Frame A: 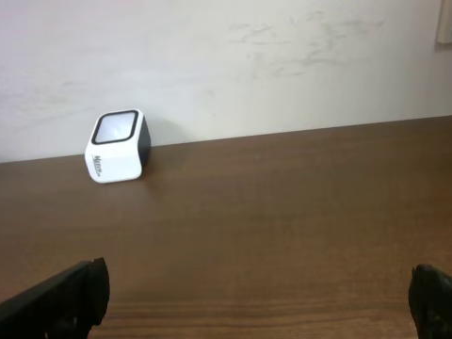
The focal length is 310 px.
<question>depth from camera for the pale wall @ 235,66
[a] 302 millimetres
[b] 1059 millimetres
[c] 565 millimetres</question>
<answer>[c] 565 millimetres</answer>
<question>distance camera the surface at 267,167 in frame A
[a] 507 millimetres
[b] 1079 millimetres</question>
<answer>[a] 507 millimetres</answer>
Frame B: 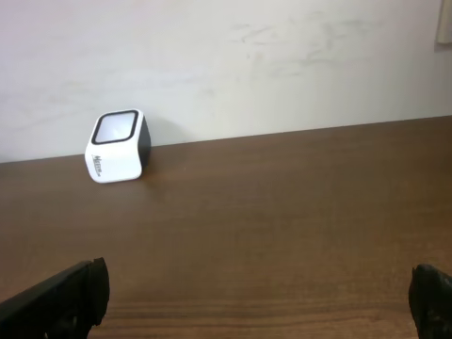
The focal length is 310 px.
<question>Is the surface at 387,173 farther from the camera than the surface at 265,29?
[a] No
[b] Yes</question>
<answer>[a] No</answer>
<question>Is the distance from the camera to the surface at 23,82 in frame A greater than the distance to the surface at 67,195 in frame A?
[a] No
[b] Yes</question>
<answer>[b] Yes</answer>
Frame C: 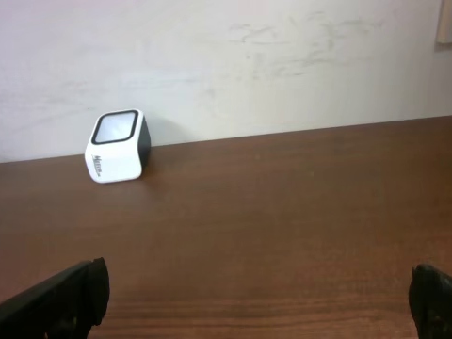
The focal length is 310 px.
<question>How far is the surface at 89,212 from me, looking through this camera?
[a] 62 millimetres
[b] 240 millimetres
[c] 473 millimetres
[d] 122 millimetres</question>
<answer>[c] 473 millimetres</answer>
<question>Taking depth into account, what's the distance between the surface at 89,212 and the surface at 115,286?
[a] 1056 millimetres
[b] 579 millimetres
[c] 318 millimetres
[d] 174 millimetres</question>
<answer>[d] 174 millimetres</answer>
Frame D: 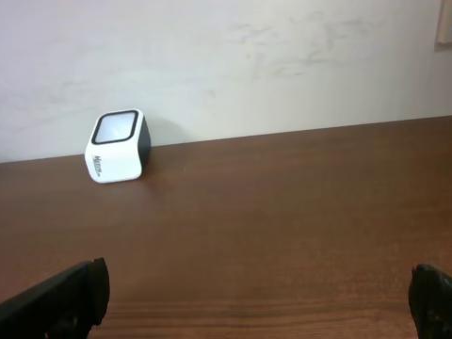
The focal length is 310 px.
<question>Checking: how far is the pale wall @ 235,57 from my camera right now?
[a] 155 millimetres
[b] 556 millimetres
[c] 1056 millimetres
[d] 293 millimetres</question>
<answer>[b] 556 millimetres</answer>
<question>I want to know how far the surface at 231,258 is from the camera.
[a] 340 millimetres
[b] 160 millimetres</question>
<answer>[a] 340 millimetres</answer>
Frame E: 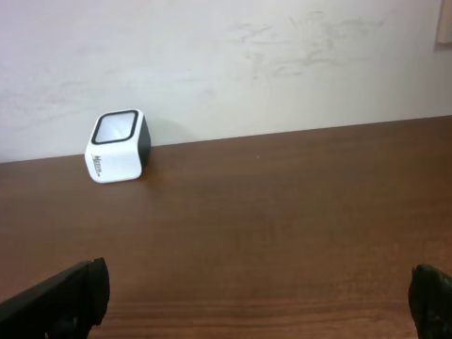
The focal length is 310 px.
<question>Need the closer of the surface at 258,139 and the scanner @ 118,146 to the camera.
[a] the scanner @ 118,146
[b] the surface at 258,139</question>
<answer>[a] the scanner @ 118,146</answer>
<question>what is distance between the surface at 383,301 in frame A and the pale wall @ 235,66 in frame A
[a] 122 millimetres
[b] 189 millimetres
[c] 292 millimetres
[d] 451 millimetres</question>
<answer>[d] 451 millimetres</answer>
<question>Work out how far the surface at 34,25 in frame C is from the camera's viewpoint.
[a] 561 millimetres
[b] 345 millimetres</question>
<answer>[a] 561 millimetres</answer>
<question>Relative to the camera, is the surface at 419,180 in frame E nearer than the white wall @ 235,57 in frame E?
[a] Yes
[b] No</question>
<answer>[a] Yes</answer>
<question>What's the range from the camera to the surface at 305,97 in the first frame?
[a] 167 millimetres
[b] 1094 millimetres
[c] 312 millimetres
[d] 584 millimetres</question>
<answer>[d] 584 millimetres</answer>
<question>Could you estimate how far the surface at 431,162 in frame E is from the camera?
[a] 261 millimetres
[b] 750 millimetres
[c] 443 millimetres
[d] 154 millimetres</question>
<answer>[c] 443 millimetres</answer>
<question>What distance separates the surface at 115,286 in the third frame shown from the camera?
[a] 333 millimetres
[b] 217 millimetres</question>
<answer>[a] 333 millimetres</answer>
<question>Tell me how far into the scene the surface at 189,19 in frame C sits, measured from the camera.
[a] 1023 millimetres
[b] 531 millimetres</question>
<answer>[b] 531 millimetres</answer>
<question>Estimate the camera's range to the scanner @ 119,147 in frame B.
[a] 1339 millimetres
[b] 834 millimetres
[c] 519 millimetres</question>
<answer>[c] 519 millimetres</answer>
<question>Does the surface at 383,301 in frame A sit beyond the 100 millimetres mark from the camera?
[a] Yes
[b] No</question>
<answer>[a] Yes</answer>
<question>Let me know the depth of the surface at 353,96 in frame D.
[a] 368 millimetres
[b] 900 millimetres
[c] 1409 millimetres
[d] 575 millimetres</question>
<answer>[d] 575 millimetres</answer>
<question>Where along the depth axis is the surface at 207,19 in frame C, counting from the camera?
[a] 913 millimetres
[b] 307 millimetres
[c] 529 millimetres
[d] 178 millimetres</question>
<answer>[c] 529 millimetres</answer>
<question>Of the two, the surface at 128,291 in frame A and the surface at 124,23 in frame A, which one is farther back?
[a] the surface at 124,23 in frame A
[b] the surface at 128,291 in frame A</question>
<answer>[a] the surface at 124,23 in frame A</answer>
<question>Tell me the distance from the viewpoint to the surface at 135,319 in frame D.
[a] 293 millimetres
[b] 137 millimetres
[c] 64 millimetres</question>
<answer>[a] 293 millimetres</answer>
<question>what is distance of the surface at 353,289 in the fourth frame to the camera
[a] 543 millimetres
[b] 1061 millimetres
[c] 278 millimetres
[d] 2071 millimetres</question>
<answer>[c] 278 millimetres</answer>
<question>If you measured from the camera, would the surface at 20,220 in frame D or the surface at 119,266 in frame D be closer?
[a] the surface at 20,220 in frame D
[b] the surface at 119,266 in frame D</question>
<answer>[b] the surface at 119,266 in frame D</answer>
